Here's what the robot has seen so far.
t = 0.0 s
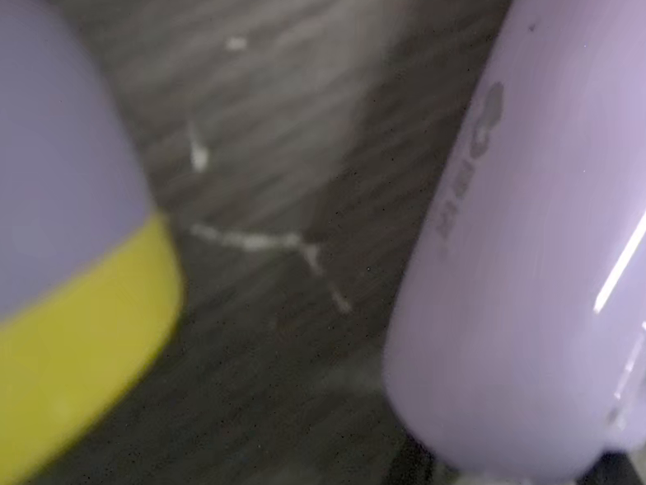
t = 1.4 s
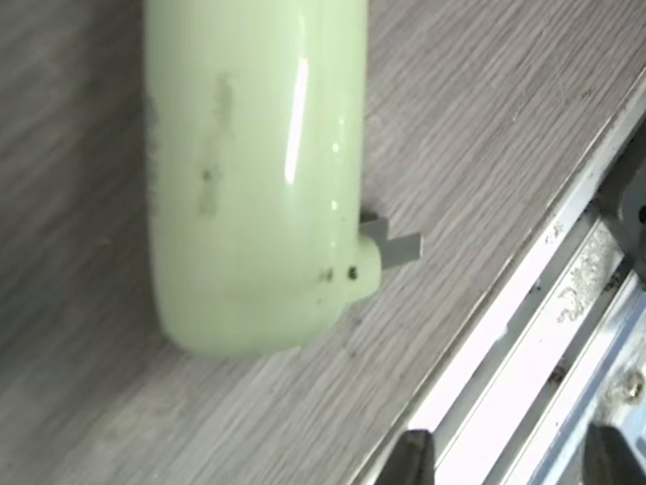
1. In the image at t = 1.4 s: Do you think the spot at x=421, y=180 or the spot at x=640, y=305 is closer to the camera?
the spot at x=421, y=180
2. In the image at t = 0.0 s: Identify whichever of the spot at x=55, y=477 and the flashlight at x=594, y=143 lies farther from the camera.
the spot at x=55, y=477
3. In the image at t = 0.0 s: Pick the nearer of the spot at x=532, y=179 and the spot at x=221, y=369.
the spot at x=532, y=179
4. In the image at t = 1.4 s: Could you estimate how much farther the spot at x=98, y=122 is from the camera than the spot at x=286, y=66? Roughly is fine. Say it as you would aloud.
three centimetres
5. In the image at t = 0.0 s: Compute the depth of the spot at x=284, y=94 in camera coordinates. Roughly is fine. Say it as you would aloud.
eight centimetres
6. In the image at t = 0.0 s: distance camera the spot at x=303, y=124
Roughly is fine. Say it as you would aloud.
eight centimetres
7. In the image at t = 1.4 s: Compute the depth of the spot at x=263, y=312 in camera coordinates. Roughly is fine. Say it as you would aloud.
eleven centimetres
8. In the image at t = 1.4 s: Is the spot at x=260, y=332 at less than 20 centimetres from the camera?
yes
